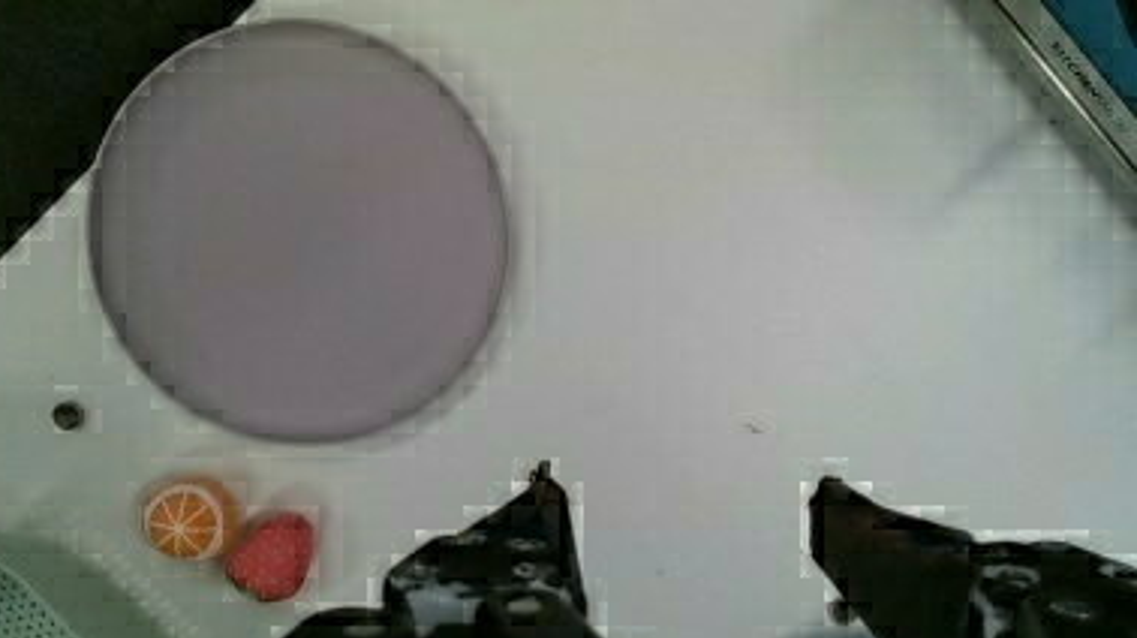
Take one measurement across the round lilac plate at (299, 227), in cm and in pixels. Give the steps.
Real span ≈ 22.2 cm
Opposite edges: (91, 230), (506, 230)
Span in the image = 506 - 91 = 415 px
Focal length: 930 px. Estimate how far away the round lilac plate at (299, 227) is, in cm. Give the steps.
Distance from the camera = focal length · real span / span in the image = 930 · 22.2 / 415 = 49.7 cm
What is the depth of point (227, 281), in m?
0.50
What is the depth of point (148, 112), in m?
0.49
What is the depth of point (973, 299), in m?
0.54
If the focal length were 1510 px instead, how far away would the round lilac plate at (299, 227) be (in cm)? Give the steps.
Distance from the camera = focal length · real span / span in the image = 1510 · 22.2 / 415 = 80.8 cm
